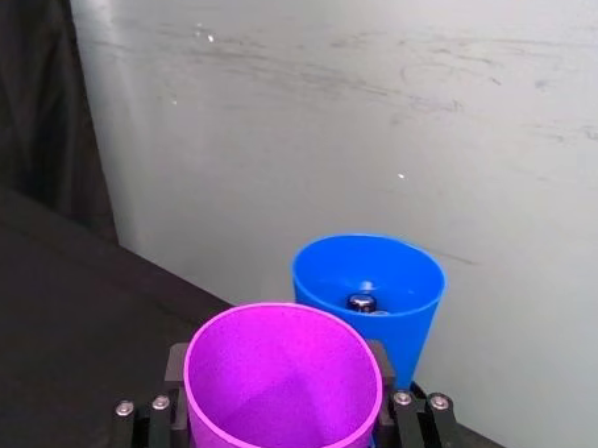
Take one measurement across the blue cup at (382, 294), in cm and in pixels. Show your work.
Real size ≈ 6.3 cm
Endpoints: (317, 240), (427, 332)
Size in the image = √((427 − 317)² + (332 − 240)²) = 143 px
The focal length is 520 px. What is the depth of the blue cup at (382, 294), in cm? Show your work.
Depth = focal length × real size / size in the image = 520 × 6.3 / 143 = 22.9 cm
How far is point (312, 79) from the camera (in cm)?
69.0
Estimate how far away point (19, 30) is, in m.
0.816
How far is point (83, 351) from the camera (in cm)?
42.8
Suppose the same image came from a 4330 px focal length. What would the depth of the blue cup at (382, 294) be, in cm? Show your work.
Depth = focal length × real size / size in the image = 4330 × 6.3 / 143 = 190.8 cm
